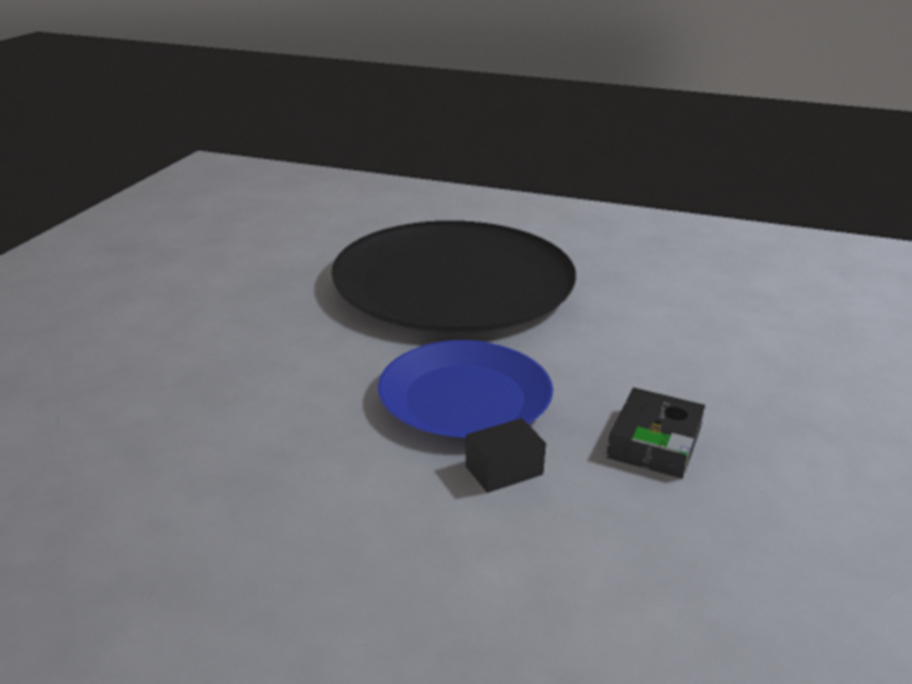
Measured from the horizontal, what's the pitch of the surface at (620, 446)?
90°
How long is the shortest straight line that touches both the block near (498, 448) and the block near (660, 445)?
51 millimetres
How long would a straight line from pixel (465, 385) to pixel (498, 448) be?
121 millimetres
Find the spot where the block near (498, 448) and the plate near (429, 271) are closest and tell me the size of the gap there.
151 millimetres
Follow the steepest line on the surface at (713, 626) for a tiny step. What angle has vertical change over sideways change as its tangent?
0°
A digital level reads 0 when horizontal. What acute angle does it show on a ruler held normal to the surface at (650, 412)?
90°
